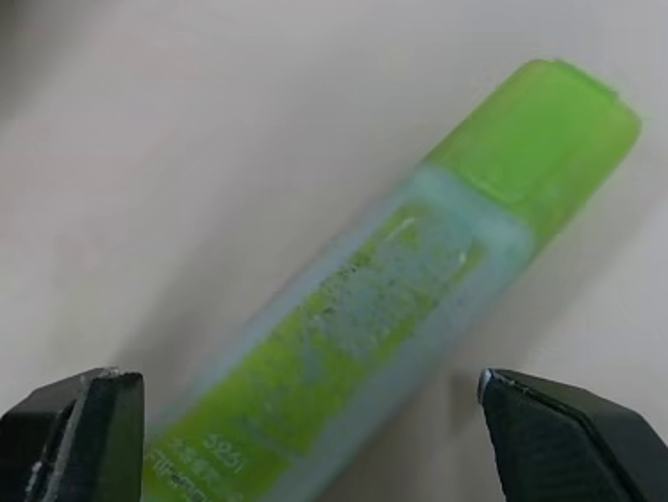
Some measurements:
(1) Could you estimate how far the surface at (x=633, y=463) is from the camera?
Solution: 7.2 cm.
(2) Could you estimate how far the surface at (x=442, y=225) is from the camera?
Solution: 11.2 cm.
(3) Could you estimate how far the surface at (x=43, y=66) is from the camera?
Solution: 13.8 cm.
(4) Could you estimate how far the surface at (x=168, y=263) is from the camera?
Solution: 11.9 cm.
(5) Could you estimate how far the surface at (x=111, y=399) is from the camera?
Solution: 7.6 cm.
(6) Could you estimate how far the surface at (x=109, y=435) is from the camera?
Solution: 7.0 cm.
